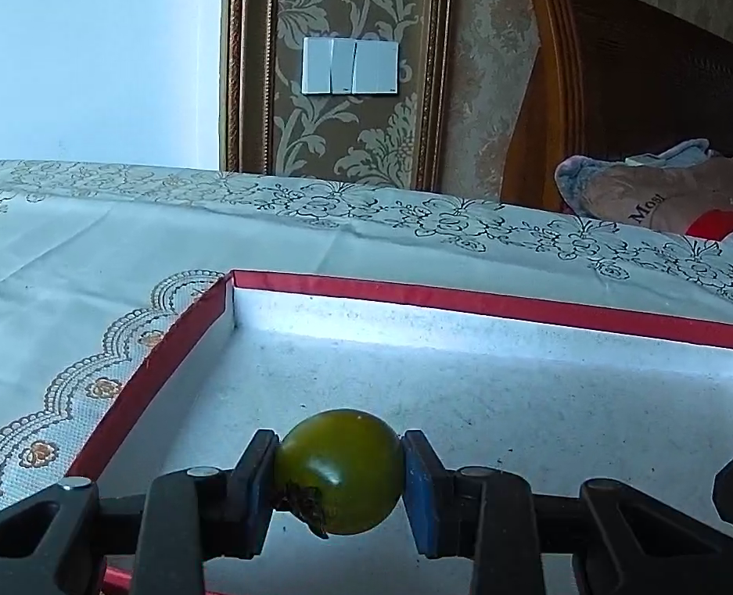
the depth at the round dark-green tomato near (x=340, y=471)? 12.9 centimeters
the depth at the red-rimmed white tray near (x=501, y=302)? 30.4 centimeters
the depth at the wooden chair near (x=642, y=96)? 122.6 centimeters
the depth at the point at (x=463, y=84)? 107.3 centimeters
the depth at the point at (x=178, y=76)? 76.5 centimeters
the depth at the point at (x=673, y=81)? 131.7 centimeters
